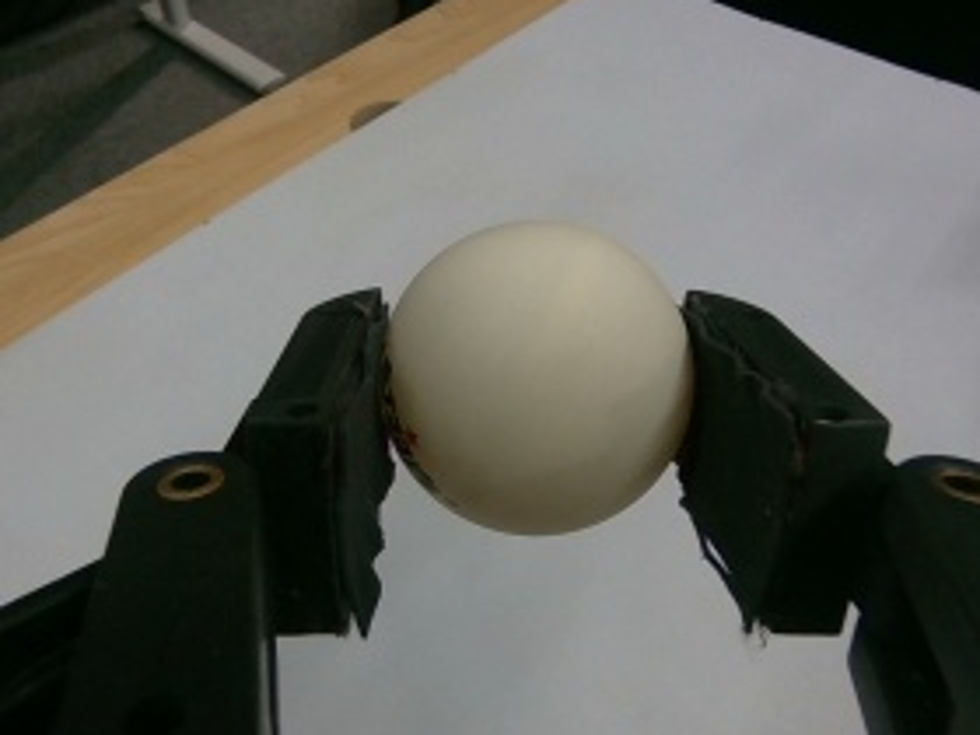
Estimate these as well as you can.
width of the white ball in scene: 3.7 centimetres
viewer distance to the white ball: 8.9 centimetres
